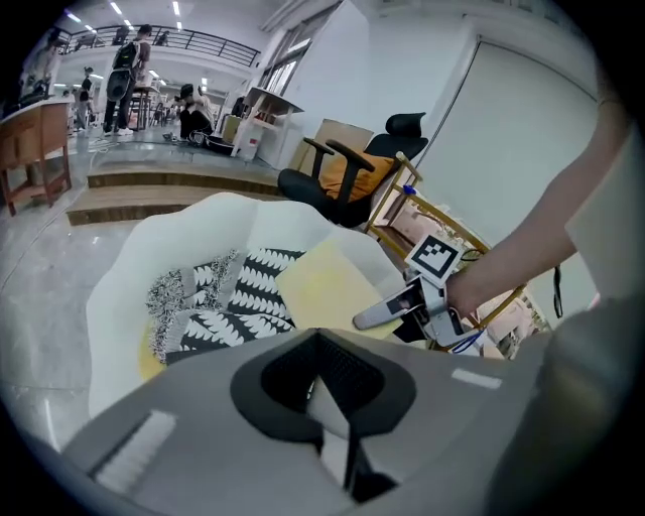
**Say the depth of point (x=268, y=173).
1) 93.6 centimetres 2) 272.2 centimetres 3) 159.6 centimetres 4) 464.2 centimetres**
3

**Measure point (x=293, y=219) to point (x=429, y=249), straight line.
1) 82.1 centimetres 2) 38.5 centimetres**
2

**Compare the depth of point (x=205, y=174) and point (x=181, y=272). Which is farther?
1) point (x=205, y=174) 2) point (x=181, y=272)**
1

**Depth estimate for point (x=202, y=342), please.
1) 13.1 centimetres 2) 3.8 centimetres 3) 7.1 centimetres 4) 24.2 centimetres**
4

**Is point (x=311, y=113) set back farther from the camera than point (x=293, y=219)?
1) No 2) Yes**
2

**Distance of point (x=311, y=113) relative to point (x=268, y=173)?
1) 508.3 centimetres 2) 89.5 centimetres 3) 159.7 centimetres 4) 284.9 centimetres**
2

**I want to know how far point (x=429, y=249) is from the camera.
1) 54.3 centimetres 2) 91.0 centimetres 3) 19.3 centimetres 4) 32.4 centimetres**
3

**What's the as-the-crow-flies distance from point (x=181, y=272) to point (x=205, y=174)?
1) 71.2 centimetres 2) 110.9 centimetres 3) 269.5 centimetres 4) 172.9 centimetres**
2

